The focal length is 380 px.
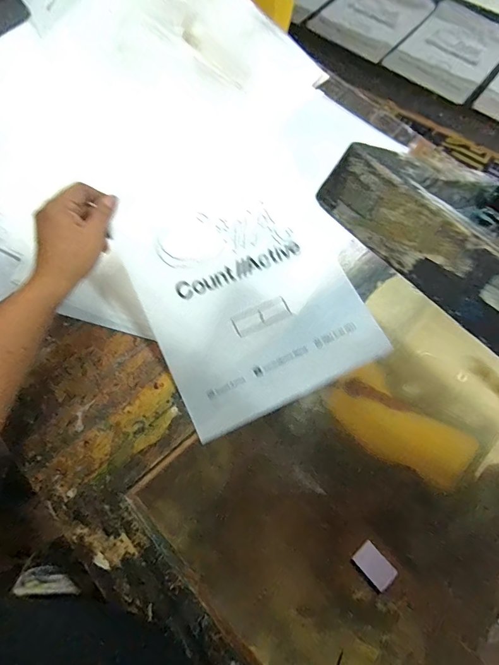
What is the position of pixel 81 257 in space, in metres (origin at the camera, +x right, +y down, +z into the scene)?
(-0.189, -0.085, 0.431)

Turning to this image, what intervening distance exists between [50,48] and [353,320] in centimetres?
71.4

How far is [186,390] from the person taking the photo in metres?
0.471

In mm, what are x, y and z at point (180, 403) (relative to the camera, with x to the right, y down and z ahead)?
(-84, 86, 465)

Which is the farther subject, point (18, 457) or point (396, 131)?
point (396, 131)

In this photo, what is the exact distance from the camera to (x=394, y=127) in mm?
656

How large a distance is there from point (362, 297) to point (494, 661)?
1.357 feet

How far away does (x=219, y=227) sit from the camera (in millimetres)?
515

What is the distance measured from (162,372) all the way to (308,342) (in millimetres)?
190

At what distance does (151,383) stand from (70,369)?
0.105 meters

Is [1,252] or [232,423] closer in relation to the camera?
[232,423]

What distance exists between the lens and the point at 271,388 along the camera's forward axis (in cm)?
47.6

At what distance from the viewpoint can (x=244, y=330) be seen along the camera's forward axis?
49.9 cm

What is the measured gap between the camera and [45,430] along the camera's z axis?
0.455m

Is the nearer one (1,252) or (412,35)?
(1,252)

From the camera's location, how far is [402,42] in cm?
125.9

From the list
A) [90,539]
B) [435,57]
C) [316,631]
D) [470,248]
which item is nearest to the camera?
[470,248]

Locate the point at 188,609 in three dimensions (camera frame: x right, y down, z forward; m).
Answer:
(-0.062, 0.283, 0.390)

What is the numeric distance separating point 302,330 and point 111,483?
29.3 cm

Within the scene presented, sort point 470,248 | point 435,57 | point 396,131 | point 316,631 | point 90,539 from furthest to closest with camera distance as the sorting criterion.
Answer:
point 435,57
point 396,131
point 316,631
point 90,539
point 470,248

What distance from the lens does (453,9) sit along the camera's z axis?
1.338 m

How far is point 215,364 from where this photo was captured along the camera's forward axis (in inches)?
19.05

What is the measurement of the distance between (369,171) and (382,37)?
4.827 feet
